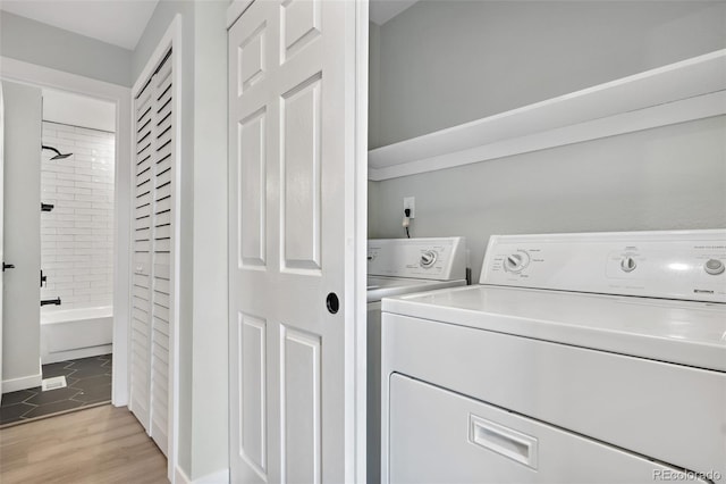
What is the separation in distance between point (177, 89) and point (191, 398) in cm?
134

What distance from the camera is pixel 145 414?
2158 mm

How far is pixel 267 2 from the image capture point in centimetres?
135

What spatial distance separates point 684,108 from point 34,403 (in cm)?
388

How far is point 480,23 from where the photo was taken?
1.84m

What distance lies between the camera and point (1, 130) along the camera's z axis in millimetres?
2496

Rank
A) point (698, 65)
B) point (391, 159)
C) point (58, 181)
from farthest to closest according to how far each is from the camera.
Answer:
point (58, 181), point (391, 159), point (698, 65)

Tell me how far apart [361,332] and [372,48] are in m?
2.06

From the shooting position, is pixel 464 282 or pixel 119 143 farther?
pixel 119 143

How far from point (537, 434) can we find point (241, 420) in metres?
1.21

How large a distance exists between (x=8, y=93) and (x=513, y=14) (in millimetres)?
3501

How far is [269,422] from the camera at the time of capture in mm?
1343

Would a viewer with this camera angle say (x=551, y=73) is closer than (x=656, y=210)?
No

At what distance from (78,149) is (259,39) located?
4.34 metres

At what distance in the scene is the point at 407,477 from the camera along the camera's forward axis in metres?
1.00

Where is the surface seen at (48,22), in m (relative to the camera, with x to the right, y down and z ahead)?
(-1.91, -1.33, 2.24)

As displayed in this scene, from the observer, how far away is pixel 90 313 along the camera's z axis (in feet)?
14.3

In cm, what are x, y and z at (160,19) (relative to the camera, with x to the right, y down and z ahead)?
(-109, -120, 199)

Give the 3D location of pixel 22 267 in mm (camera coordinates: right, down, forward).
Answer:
(-2582, 193, 2791)

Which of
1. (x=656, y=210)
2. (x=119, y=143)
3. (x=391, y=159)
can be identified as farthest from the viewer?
(x=119, y=143)

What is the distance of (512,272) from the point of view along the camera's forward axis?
56.8 inches

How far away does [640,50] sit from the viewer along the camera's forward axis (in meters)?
1.32

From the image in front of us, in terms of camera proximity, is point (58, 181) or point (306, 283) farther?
point (58, 181)
